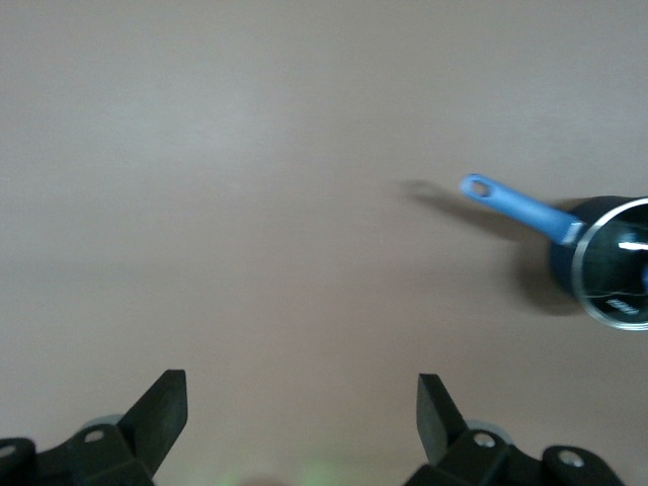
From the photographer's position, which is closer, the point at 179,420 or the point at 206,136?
the point at 179,420

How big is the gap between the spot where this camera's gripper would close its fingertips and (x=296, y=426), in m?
0.55

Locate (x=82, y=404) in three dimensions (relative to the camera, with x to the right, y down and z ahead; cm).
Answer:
(-41.6, 26.7, 66.1)

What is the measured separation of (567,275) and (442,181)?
209mm

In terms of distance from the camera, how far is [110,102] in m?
0.56

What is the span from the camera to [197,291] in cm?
61.1

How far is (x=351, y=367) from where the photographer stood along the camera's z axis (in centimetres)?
62.8

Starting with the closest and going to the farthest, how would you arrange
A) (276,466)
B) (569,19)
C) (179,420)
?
(179,420) < (569,19) < (276,466)

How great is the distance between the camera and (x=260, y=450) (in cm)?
66.5

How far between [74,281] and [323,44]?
523 millimetres

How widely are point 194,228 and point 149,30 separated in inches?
11.00

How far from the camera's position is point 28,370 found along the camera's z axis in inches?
25.65

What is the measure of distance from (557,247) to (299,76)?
43.2 cm

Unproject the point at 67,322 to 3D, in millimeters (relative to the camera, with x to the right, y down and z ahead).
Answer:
(-422, 122, 631)

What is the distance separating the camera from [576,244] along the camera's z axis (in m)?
0.49

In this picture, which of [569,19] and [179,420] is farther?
[569,19]

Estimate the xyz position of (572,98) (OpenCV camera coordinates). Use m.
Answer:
(0.337, -0.204, 0.534)

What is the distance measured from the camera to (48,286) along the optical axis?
62.0 centimetres

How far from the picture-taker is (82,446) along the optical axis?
0.10m

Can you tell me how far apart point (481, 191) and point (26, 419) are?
820mm

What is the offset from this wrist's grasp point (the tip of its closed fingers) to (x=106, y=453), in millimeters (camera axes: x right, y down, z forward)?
(-46, -10, -65)

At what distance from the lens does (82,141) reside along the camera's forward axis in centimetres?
57.0

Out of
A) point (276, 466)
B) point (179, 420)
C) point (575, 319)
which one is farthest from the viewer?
point (276, 466)

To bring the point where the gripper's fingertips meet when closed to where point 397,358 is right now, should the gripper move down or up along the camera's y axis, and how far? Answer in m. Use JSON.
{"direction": "down", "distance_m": 0.115}

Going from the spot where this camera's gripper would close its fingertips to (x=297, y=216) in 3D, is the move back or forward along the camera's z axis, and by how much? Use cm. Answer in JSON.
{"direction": "forward", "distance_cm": 41.7}

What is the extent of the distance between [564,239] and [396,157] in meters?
0.24

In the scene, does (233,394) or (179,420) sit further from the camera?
(233,394)
